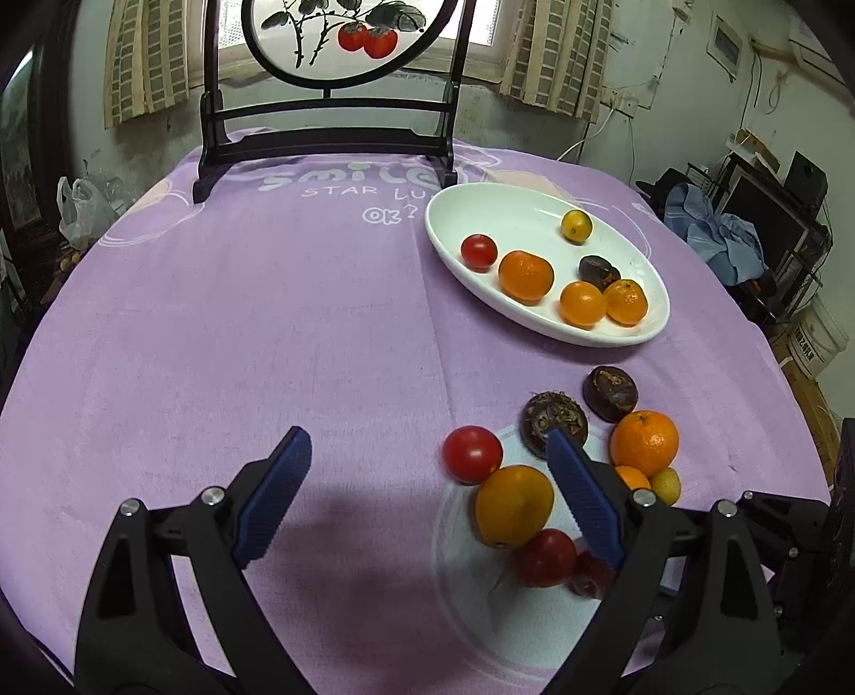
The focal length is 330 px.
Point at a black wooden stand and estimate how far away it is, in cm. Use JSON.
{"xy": [326, 134], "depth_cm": 37.4}
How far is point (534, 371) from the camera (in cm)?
21.6
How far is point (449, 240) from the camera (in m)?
0.286
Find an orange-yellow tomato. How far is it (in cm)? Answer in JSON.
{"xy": [513, 506], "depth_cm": 12.6}
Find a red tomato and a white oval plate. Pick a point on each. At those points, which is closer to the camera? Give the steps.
Red tomato: at (478, 252), depth ≈ 25.7 cm
White oval plate: at (513, 214), depth ≈ 35.3 cm
Compare the depths: 25.7 < 35.3
Closer to the camera: red tomato
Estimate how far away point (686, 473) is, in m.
0.169
